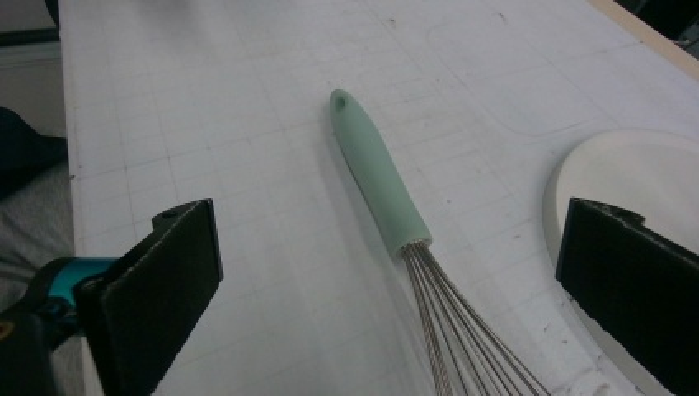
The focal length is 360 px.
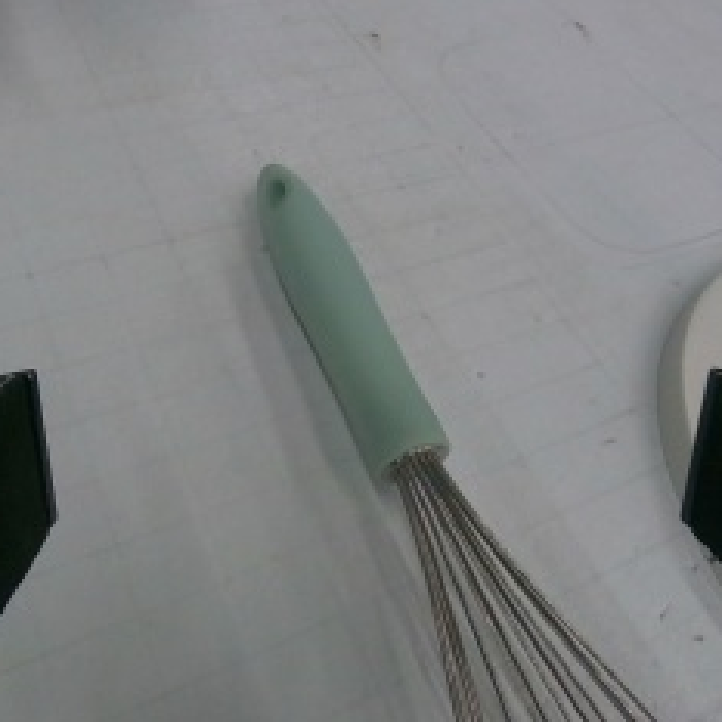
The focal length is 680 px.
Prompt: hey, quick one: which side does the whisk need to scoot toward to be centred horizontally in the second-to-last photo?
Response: left

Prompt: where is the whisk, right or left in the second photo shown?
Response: right

